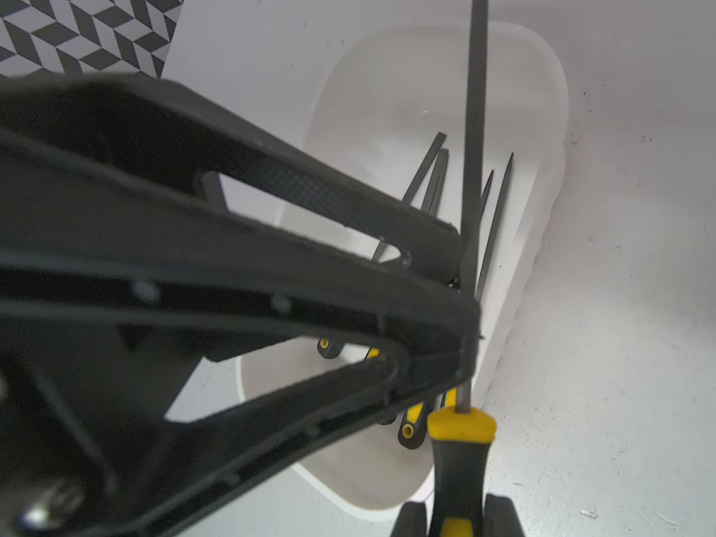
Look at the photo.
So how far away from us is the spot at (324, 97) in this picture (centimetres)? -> 27.0 centimetres
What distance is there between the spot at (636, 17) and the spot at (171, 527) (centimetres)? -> 29.9 centimetres
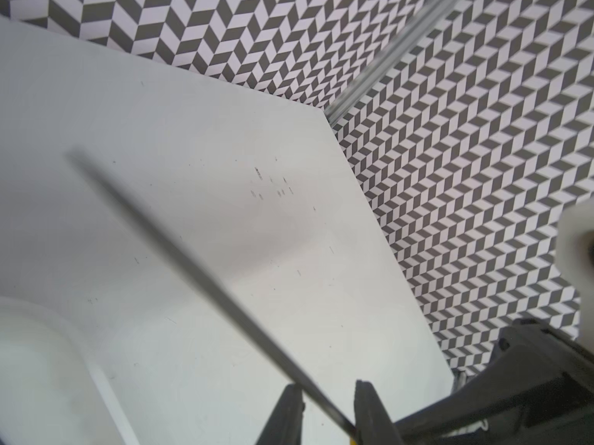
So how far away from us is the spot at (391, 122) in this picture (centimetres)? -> 65.9 centimetres
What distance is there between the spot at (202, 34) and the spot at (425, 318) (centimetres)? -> 72.4 centimetres
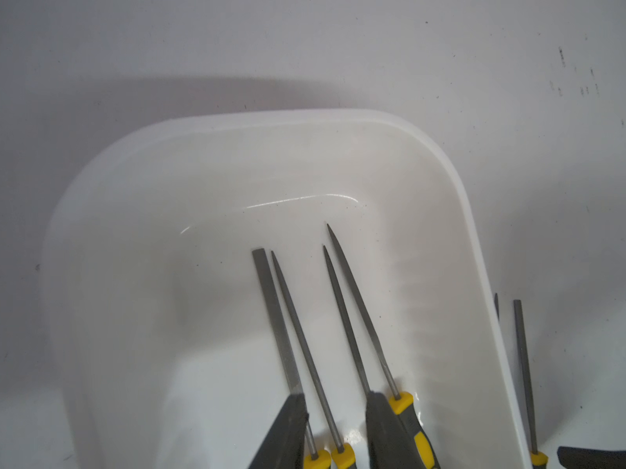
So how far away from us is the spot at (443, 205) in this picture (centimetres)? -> 14.4 centimetres
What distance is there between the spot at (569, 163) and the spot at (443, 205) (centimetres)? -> 25.2 centimetres
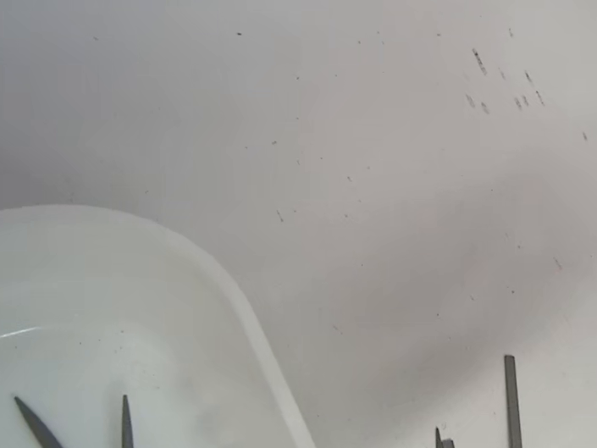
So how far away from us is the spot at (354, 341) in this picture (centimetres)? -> 30.8 centimetres
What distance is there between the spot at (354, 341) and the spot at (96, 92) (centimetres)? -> 16.8 centimetres
